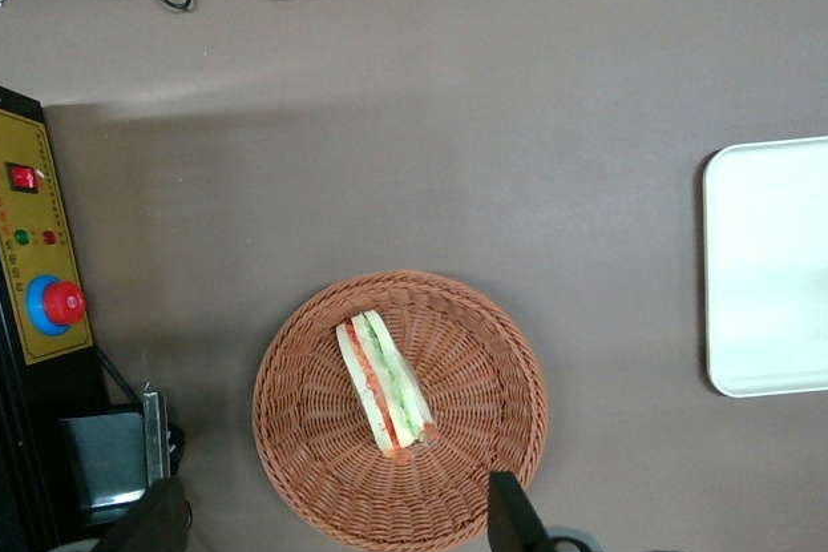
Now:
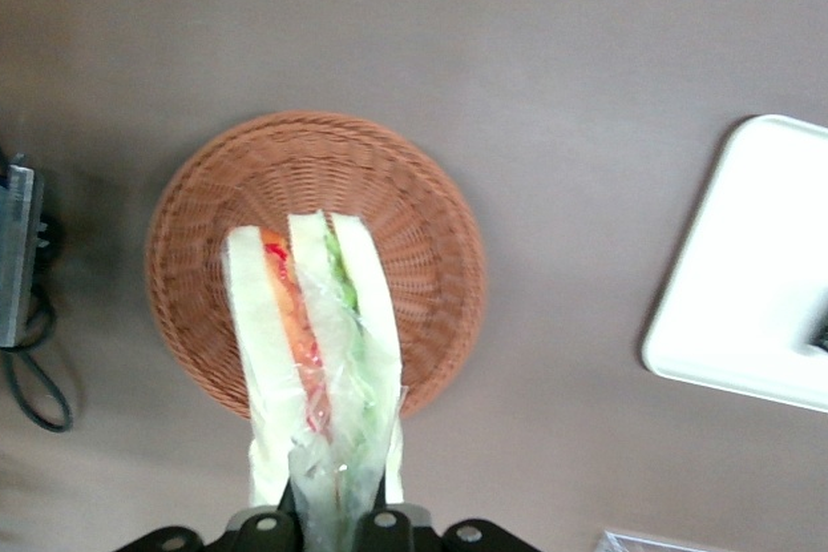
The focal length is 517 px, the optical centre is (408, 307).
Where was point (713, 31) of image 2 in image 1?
[648, 104]
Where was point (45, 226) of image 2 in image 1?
[170, 433]
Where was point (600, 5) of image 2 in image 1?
[549, 119]
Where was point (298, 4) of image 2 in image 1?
[318, 202]
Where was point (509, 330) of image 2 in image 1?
[578, 399]
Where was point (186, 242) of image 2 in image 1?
[281, 411]
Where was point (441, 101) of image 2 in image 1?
[451, 232]
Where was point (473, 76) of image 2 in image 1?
[469, 205]
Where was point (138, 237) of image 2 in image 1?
[242, 419]
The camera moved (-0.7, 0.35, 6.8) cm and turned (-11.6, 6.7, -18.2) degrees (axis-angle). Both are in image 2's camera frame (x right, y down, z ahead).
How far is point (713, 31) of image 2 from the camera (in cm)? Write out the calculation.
Same point in image 1: (648, 104)
Lens distortion: small
Without the rotation = (648, 104) rotated by (11.6, -6.7, 18.2) degrees = (665, 71)
Shift in x = 665 − 713 = -48 px
Pixels from centre = 665 − 408 = 257 px
Depth = (focal length × move right − pixels from centre × move ahead) ÷ shift = (517 × (-0.7) − 257 × 6.8) ÷ (-48) = (-361.9 − 1747.6) ÷ (-48) = -2109.5 ÷ (-48) = 43.9 cm
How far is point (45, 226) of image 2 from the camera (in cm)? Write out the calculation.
Same point in image 1: (170, 433)
Lens distortion: small
Without the rotation = (170, 433) rotated by (11.6, -6.7, 18.2) degrees = (84, 238)
Shift in x = 84 − 45 = 39 px
Pixels from centre = 84 − 408 = -324 px
Depth = (focal length × move right − pixels from centre × move ahead) ÷ shift = (517 × (-0.7) − (-324) × 6.8) ÷ 39 = (-361.9 − (-2203.2)) ÷ 39 = 1841.3 ÷ 39 = 47.2 cm
